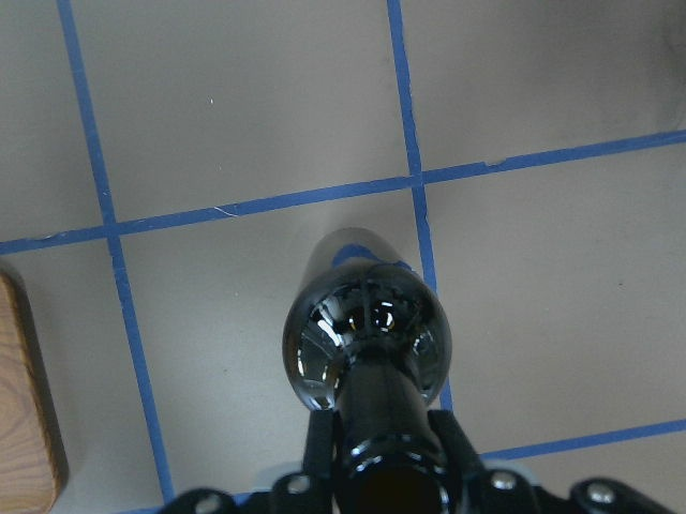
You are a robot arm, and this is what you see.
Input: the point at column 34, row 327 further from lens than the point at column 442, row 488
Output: yes
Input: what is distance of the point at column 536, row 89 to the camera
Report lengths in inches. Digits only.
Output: 15.0
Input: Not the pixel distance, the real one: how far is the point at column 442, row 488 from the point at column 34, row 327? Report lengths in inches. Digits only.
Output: 15.3
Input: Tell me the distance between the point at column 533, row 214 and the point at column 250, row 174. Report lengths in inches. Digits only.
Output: 8.8
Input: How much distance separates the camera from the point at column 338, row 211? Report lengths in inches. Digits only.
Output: 15.4
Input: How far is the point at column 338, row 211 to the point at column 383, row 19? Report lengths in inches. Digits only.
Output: 5.8
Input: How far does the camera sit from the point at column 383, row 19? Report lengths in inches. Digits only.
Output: 14.6
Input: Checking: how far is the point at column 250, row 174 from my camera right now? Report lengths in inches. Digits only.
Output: 15.2
